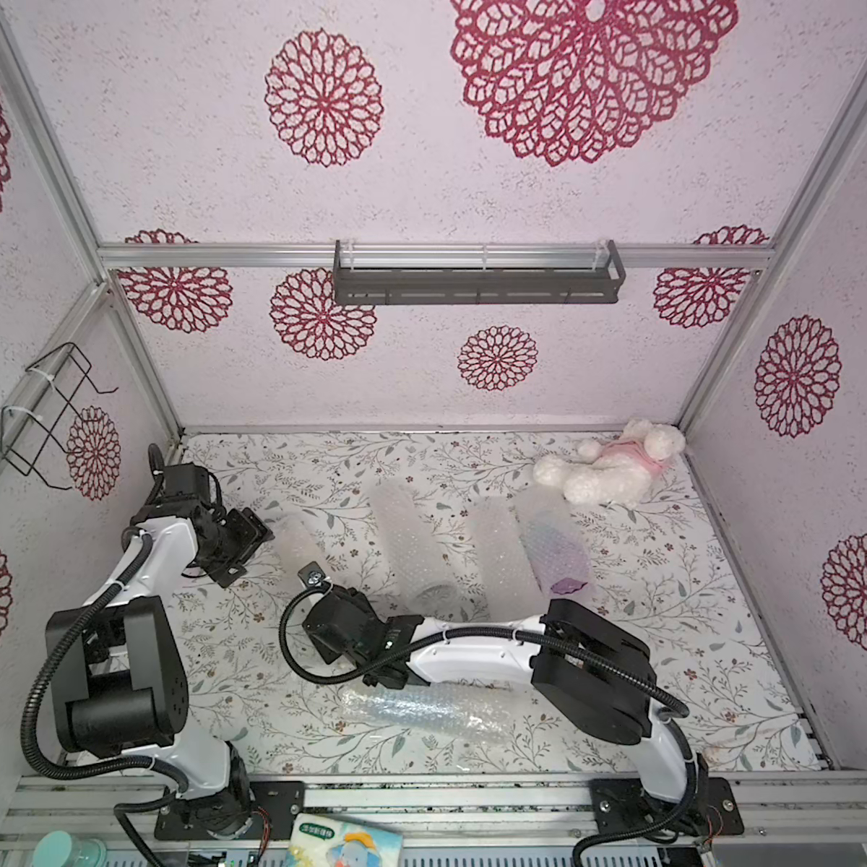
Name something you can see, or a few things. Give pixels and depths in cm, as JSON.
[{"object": "white pink plush toy", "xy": [610, 474], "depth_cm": 101.0}, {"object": "bubble wrapped purple vase", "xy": [556, 548], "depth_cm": 93.0}]
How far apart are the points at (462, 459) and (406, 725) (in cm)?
58.0
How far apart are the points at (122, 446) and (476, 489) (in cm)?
71.9
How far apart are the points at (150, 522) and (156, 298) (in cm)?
57.7
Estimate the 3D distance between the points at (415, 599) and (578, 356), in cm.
63.0
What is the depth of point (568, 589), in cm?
94.3
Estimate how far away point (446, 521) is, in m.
1.082
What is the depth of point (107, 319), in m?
1.019
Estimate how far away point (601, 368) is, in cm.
116.3
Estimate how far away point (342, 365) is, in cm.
115.4
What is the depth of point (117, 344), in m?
1.049
